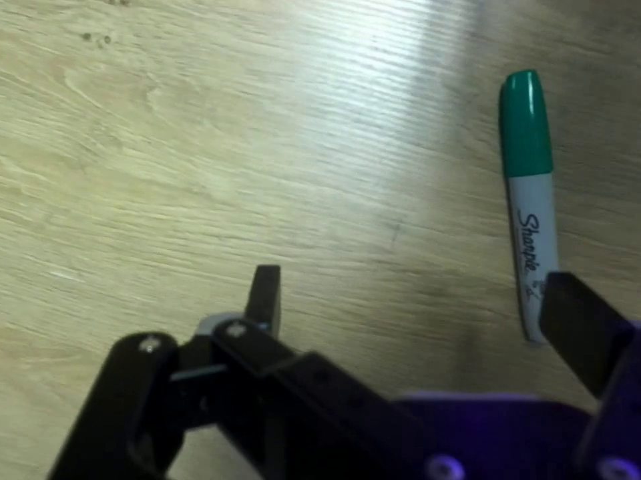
Is a glossy green cap in the frame? Yes
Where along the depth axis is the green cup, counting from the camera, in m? Green cup not found
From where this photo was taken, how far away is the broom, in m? No broom in view
At which pixel can you see a pale grey barrel, and how far away, in m? (x=535, y=227), 0.239m
